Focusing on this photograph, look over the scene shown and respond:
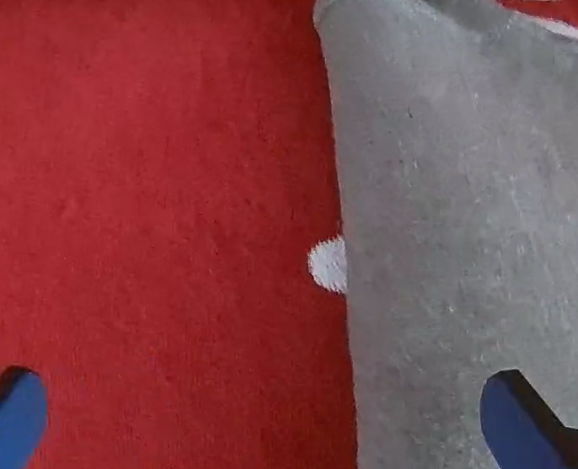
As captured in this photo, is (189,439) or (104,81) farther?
(104,81)

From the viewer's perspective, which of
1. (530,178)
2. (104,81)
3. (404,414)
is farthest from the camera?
(104,81)

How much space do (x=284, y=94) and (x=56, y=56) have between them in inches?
3.94

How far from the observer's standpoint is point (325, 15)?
18.1 cm

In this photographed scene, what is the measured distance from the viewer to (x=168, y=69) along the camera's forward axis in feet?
0.665

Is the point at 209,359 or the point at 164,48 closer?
the point at 209,359

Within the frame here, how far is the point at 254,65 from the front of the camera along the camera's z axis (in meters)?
0.204

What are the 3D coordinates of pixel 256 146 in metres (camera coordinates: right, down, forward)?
(-0.012, -0.033, 0.196)

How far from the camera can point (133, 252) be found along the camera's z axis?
7.06 inches

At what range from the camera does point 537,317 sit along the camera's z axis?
15.3cm

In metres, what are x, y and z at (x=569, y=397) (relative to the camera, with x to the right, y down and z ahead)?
(0.092, 0.054, 0.148)

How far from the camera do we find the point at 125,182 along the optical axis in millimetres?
190

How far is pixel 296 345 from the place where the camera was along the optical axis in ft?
0.572

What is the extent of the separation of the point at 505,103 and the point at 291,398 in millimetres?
131

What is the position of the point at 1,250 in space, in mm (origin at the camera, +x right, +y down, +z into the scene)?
(-108, 7, 176)

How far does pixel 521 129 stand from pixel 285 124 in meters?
0.090

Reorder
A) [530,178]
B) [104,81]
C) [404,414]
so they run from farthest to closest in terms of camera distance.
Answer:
[104,81] > [530,178] > [404,414]

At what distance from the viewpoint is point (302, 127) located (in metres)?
0.198

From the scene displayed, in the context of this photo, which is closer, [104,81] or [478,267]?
[478,267]

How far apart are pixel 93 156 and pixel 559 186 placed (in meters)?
0.175

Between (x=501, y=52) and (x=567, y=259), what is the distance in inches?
3.40

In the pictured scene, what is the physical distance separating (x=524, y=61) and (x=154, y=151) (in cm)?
15.2

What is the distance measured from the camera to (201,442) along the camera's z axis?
0.535ft
